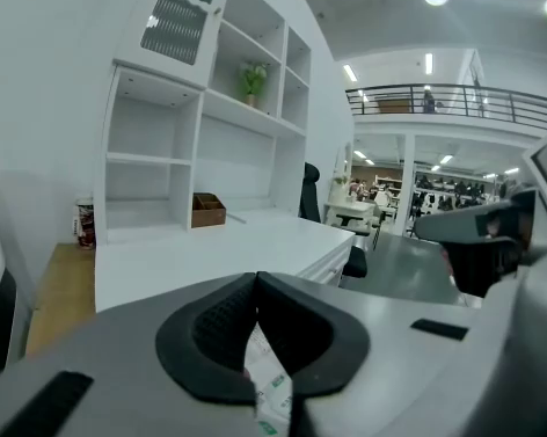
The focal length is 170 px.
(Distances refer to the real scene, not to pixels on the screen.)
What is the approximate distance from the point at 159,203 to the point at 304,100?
98.8 cm

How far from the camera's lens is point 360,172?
191.49 inches

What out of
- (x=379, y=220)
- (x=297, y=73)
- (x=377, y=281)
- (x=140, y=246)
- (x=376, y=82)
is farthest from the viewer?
(x=376, y=82)

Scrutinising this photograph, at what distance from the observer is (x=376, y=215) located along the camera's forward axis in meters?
2.844

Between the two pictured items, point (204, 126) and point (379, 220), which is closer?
point (204, 126)

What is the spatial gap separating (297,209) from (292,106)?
0.662 m

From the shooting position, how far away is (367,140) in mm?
4354

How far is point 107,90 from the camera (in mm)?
254

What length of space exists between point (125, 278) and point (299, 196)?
951 millimetres

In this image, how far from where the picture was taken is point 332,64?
5.122 ft

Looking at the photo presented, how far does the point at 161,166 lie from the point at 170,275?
50.6cm

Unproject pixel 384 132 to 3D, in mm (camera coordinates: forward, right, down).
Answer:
(3747, 2862, -2076)

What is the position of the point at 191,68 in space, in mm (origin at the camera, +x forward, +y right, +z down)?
(378, -242, -448)

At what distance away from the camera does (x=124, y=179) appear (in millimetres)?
518

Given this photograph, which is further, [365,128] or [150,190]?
[365,128]

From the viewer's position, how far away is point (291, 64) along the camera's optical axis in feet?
2.960

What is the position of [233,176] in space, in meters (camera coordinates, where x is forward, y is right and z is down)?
(0.925, -0.220, -0.229)

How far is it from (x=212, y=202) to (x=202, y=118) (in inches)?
15.75

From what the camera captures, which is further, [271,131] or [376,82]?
[376,82]

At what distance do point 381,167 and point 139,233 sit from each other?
5.611 meters

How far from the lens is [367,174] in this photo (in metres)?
4.765

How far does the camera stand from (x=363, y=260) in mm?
1293

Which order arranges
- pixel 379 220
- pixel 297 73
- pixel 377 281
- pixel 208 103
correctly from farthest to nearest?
1. pixel 379 220
2. pixel 377 281
3. pixel 297 73
4. pixel 208 103
